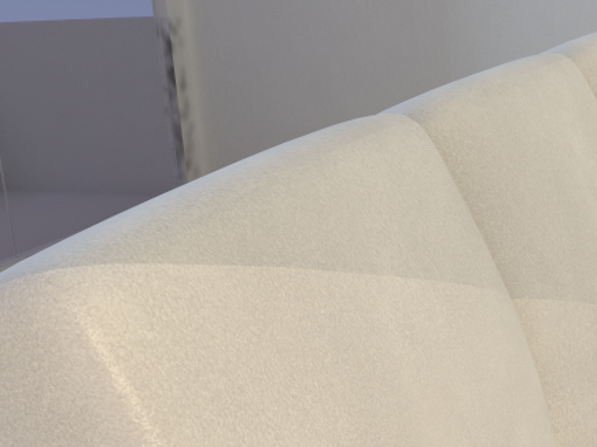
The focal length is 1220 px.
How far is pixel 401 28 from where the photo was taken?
469cm

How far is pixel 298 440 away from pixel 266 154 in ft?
0.98

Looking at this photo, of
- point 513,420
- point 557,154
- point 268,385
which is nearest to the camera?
point 268,385

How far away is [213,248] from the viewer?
95 cm

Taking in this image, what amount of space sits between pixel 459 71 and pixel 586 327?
10.6ft

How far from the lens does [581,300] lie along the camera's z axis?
4.82 ft

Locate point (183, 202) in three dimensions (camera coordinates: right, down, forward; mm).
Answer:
(-90, -16, 982)

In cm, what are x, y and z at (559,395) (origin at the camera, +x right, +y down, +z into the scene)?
(31, 20, 140)

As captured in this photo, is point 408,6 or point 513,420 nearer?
point 513,420

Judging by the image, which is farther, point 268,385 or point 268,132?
point 268,132

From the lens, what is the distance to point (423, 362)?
1.10 metres

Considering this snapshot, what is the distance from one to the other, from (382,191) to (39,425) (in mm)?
431

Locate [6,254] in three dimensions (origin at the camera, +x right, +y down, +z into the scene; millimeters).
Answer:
(-1001, 110, 4330)

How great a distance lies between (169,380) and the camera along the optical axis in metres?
0.86

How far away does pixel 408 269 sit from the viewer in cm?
115

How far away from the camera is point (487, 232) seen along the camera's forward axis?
4.55ft

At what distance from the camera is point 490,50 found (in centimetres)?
453

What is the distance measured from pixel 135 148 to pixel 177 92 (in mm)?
337

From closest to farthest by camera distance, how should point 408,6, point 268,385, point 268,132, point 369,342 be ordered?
1. point 268,385
2. point 369,342
3. point 408,6
4. point 268,132

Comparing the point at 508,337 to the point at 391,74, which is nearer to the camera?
the point at 508,337

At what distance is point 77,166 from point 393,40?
4.20 ft

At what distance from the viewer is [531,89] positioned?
1584 millimetres

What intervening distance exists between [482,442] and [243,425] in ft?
1.12
